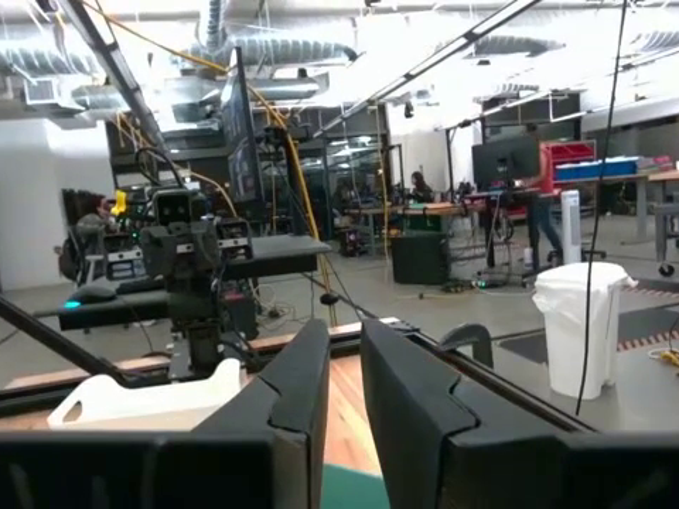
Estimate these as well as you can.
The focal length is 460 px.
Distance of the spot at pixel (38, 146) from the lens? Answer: 481.8 centimeters
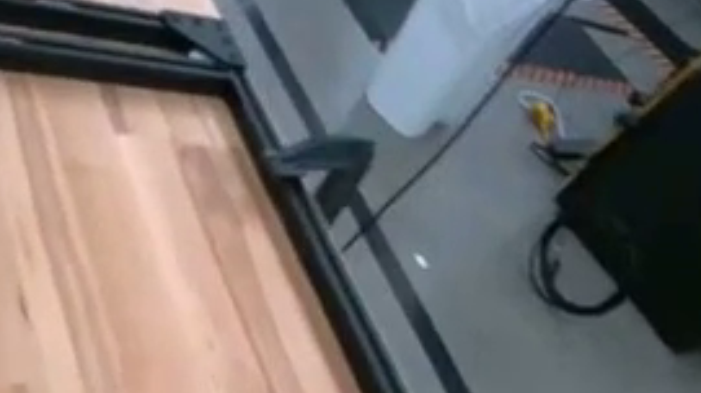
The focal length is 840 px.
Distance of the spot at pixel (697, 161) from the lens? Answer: 232.3 centimeters
